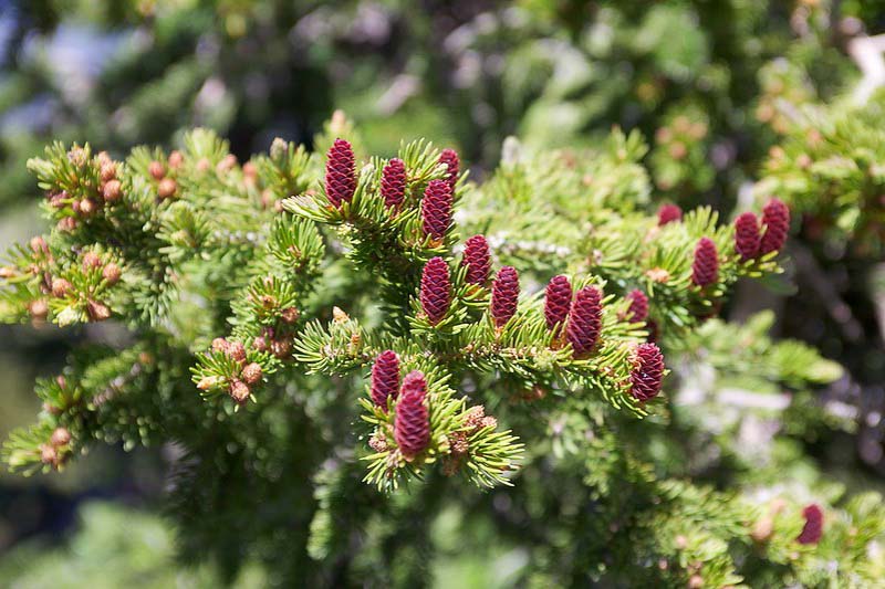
**Question:** how long the pine cone at (412, 416) in real life
A rough figure will do.
**Answer:** 3 centimeters

**Question:** From this photo, how wide is the pine cone at (412, 416)? A rough figure will do.
**Answer:** 1 centimeter

